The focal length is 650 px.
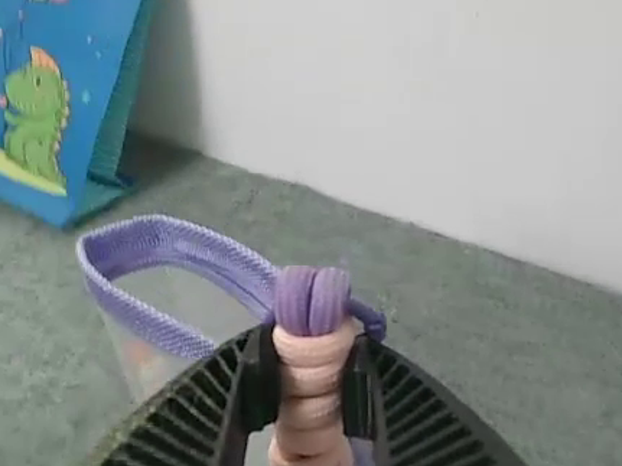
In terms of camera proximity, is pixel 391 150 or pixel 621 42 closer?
pixel 621 42

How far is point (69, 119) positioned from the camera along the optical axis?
21.20 inches

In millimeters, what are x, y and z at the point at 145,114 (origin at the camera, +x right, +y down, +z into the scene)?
(-161, -115, 645)

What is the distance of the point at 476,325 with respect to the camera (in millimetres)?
452

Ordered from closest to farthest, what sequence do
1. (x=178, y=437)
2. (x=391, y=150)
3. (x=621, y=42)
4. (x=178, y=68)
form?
(x=178, y=437) → (x=621, y=42) → (x=391, y=150) → (x=178, y=68)

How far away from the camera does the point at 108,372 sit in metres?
0.429

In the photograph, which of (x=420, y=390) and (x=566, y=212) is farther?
(x=566, y=212)

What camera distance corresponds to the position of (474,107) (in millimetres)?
455

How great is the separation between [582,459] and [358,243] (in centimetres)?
22.9

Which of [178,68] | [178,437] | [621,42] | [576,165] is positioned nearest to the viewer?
[178,437]

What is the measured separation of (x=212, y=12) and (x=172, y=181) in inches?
6.07

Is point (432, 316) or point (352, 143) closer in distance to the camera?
point (432, 316)

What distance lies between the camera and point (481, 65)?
43.6 centimetres

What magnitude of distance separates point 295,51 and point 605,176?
0.249m

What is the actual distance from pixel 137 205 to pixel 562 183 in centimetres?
34.7

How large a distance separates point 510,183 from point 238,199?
0.761 ft

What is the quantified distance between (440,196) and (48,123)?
12.79 inches

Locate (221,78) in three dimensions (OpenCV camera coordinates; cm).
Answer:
(-7.7, -13.3, 56.5)

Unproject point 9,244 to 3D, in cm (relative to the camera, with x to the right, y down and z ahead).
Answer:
(-23.7, 0.9, 53.3)

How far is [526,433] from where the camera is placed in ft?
1.259

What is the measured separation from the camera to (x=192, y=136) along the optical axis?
2.056 ft

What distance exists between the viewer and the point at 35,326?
1.519ft

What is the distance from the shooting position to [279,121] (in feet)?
1.838
